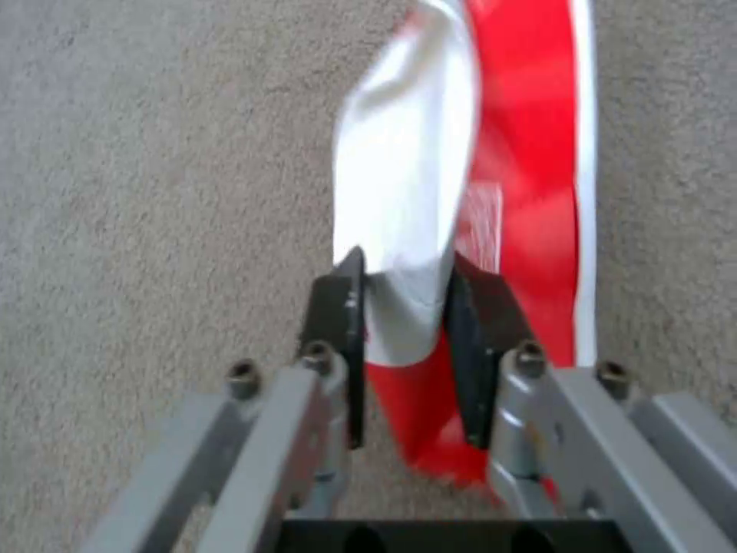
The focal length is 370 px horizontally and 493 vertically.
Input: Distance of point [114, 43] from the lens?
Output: 0.241 m
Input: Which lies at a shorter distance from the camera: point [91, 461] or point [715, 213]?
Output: point [715, 213]
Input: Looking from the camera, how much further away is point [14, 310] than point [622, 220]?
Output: 0.071 m
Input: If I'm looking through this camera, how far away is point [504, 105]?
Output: 0.130 m
